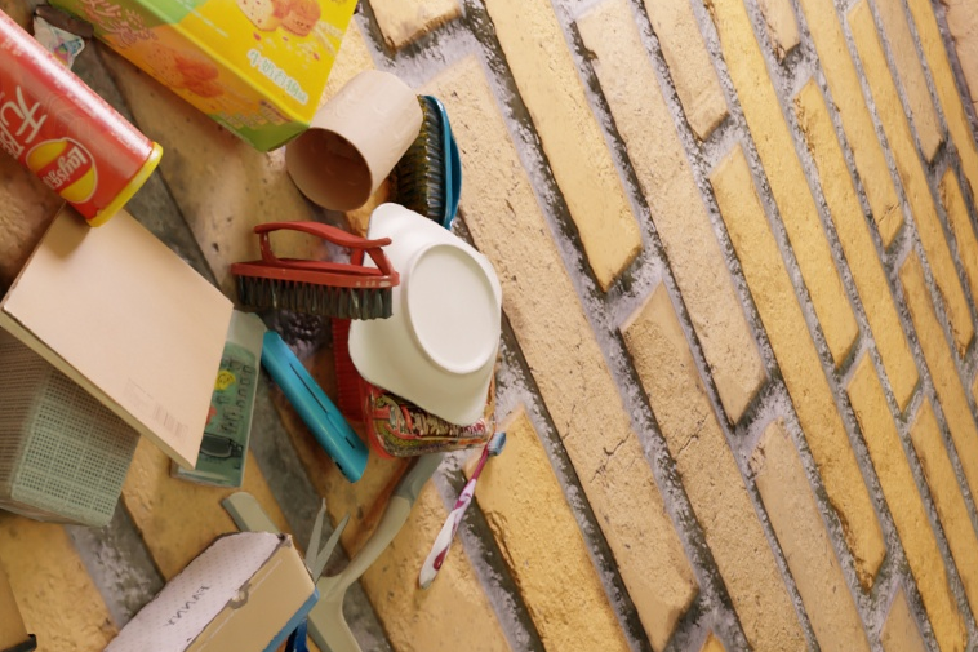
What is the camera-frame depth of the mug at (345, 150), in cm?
101.4
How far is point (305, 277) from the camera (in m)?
0.883
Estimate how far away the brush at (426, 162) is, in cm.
109.9
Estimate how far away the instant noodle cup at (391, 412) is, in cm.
102.4
